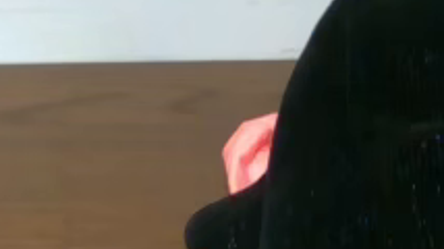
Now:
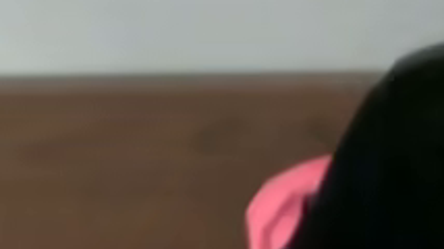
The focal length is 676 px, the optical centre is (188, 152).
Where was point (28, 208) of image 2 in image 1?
[0, 157]
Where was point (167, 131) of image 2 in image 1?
[142, 101]
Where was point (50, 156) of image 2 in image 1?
[25, 120]
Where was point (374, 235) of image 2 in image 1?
[346, 83]
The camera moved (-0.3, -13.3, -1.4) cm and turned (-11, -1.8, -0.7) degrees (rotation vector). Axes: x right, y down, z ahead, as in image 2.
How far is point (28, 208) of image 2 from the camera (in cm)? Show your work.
In image 1: (0, 157)
Lens distortion: small
Without the rotation = (0, 157) rotated by (11, 1.8, 0.7) degrees = (20, 24)
Disparity in y = 24 - 208 = -184 px
Pixels from centre = 24 - 152 = -128 px
Depth = (focal length * move down - pixels from centre * move ahead) / disparity = (676 * (-13.3) - (-128) * (-1.4)) / (-184) = (-8990.8 - 179.2) / (-184) = -9170 / (-184) = 49.8 cm
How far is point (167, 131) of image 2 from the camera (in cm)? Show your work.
In image 1: (142, 101)
Lens distortion: small
Without the rotation = (142, 101) rotated by (11, 1.8, 0.7) degrees = (164, -33)
Disparity in y = -33 - 131 = -164 px
Pixels from centre = -33 - 152 = -185 px
Depth = (focal length * move down - pixels from centre * move ahead) / disparity = (676 * (-13.3) - (-185) * (-1.4)) / (-164) = (-8990.8 - 259) / (-164) = -9249.8 / (-164) = 56.4 cm
